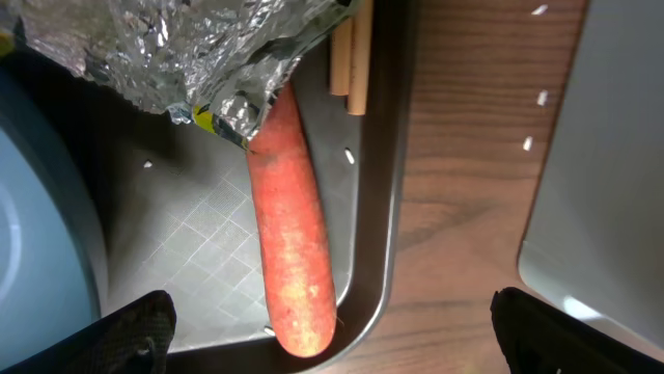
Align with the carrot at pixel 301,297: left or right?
left

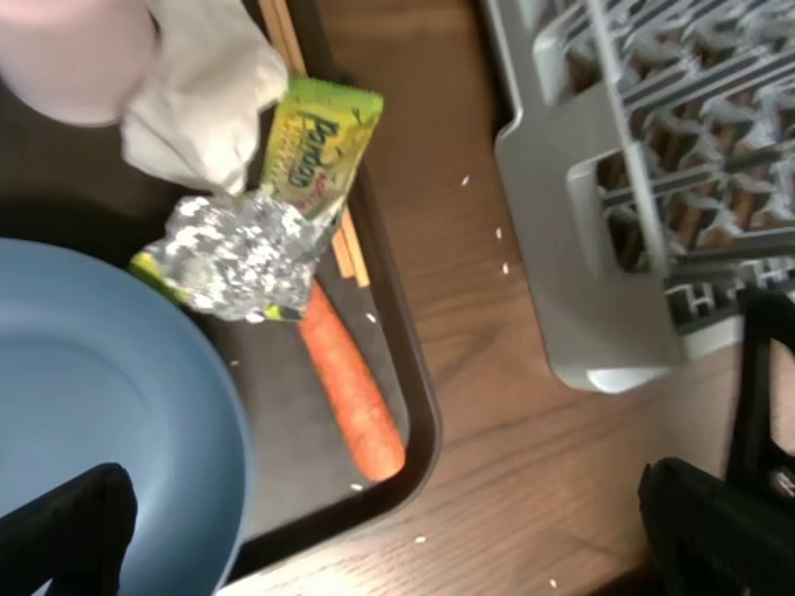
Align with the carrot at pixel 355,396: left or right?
left

